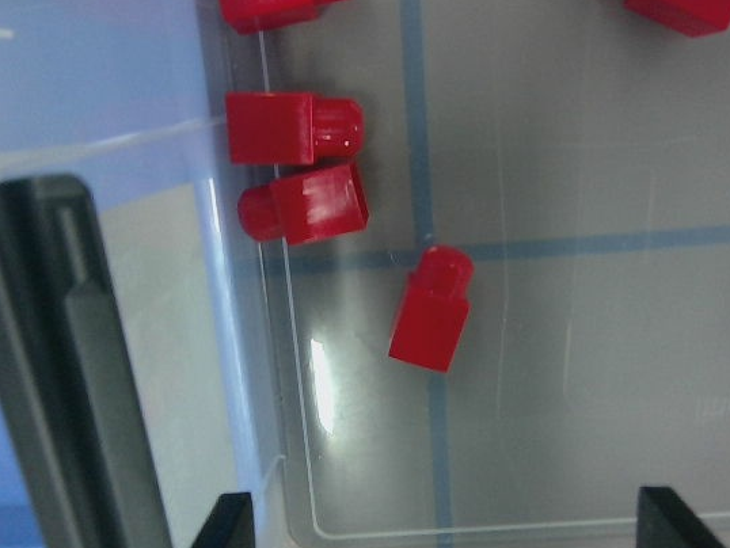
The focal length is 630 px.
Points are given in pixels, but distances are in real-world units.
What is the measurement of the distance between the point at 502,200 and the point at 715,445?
0.638ft

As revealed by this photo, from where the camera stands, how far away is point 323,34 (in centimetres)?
30.0

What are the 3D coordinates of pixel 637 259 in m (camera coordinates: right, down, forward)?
(0.144, -0.008, 0.327)

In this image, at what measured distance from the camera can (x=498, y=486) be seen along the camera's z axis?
0.367 metres

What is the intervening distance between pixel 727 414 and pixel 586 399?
8.3 centimetres

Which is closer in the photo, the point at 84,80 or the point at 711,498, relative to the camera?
the point at 84,80

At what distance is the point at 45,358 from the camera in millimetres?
160

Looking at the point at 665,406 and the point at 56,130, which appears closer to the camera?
the point at 56,130

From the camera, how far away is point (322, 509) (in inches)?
14.70

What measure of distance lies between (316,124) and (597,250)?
160 millimetres

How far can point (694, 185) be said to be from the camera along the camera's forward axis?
315 mm

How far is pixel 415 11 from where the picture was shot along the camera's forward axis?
296 mm

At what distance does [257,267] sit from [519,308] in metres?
0.141

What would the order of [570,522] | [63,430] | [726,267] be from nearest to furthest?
[63,430]
[726,267]
[570,522]

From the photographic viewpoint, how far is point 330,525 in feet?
1.235

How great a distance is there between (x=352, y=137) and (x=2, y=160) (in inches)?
6.17

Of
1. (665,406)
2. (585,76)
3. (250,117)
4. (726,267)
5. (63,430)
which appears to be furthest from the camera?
(665,406)

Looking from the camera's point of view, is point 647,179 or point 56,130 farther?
point 647,179

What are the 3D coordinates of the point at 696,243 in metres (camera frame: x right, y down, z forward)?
(0.174, -0.016, 0.323)

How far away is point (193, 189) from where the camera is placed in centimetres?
26.9

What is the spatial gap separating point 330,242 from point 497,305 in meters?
0.096

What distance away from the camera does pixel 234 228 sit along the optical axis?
1.009 ft

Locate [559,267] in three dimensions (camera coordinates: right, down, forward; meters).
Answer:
(0.103, -0.003, 0.330)
